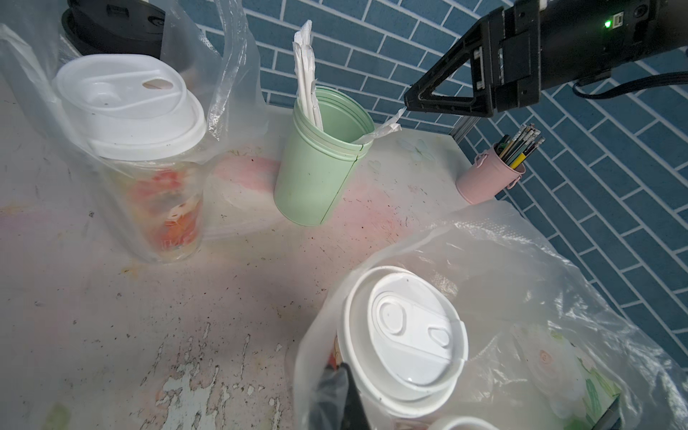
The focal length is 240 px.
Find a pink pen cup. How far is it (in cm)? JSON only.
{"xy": [488, 175], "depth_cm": 57.4}
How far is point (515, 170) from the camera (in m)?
0.561
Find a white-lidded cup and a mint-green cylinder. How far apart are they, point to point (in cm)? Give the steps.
White-lidded cup: pixel (419, 320), depth ~ 12.0 cm
Mint-green cylinder: pixel (321, 157), depth ~ 29.4 cm
Gap across the image ~ 13.9 cm
Depth gap = 29.4 - 12.0 = 17.4 cm
Straight-line distance = sqrt(gap across the image**2 + depth gap**2) = sqrt(13.9**2 + 17.4**2) = 22.3 cm
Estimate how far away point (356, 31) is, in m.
0.488
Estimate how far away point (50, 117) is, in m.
0.130
